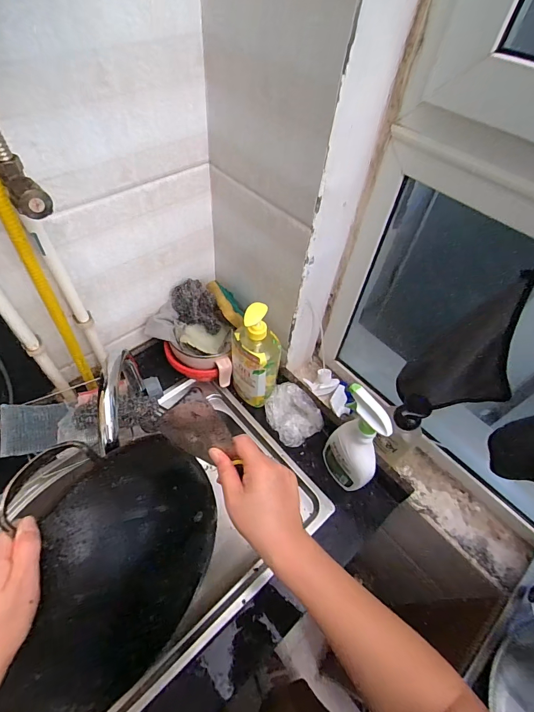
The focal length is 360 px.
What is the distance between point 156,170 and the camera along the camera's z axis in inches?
22.30

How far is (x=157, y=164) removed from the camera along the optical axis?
563 millimetres

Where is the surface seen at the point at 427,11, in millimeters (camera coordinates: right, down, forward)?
(170, -365, 379)

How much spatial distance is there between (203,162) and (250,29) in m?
0.213

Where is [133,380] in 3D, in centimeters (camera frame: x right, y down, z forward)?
(-22.0, 3.9, 57.7)

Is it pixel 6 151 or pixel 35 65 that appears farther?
pixel 35 65

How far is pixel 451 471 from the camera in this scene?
732 mm

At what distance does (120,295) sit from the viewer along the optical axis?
0.689 meters

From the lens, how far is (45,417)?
22.86 inches

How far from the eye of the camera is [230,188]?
0.624m

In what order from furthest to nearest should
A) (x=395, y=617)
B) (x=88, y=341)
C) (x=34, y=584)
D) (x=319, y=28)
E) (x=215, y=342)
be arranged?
1. (x=215, y=342)
2. (x=88, y=341)
3. (x=319, y=28)
4. (x=395, y=617)
5. (x=34, y=584)

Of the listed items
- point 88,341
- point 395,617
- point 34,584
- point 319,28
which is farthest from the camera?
point 88,341

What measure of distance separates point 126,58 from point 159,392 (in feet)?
1.591

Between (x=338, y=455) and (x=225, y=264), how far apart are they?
0.457 m

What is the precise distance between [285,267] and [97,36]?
38.5 cm

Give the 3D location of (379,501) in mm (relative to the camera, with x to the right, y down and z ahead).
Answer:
(214, 279, 698)

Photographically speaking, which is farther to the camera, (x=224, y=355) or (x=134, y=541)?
(x=224, y=355)

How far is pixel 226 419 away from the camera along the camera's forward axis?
789 millimetres

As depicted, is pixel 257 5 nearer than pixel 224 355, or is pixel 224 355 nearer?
pixel 257 5

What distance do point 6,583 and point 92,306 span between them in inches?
18.80

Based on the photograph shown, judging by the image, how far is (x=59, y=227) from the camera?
527 millimetres

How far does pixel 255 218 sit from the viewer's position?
24.38 inches

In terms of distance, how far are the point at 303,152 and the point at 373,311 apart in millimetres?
500
